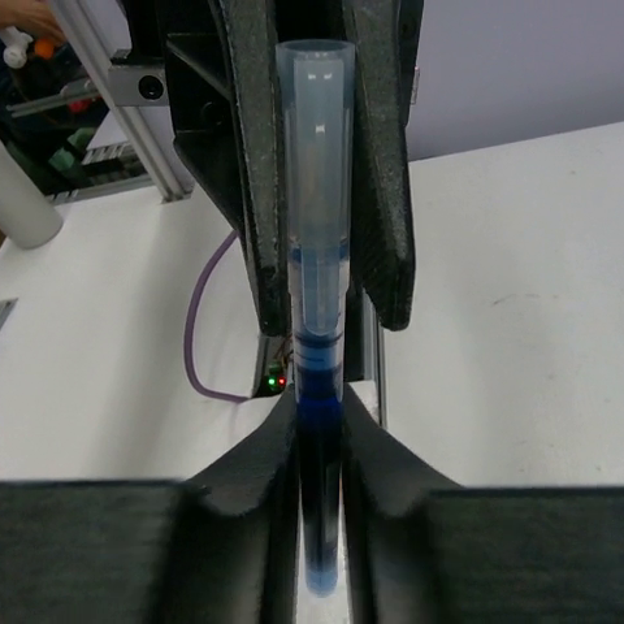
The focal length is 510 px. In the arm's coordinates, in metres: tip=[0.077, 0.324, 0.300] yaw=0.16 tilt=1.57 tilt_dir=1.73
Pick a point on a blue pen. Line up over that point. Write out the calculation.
Blue pen: pixel (316, 299)
Spot straight below the gripper: (426, 595)
Error right in the image ≈ 0.016 m (as if seen from straight overhead; perspective puts the point's pixel left of the landing spot)
Error up in the image ≈ -0.026 m (as if seen from straight overhead; perspective puts the point's pixel above the landing spot)
Image right, in the arm's axes = (cos(yaw), sin(yaw)) = (cos(0.16), sin(0.16)) = (0.987, 0.159)
Image up, in the arm's axes = (-sin(yaw), cos(yaw)) = (-0.159, 0.987)
Move = error right × image right + error up × image up = 0.016 × (0.987, 0.159) + (-0.026) × (-0.159, 0.987) = (0.020, -0.023) m
Target = tip + move = (0.077, 0.324) + (0.020, -0.023) = (0.097, 0.301) m
Length of the move = √(0.020² + (-0.023)²) = 0.030 m
Lined up before moving (within 0.02 m)? 0.030 ≥ 0.02, so no
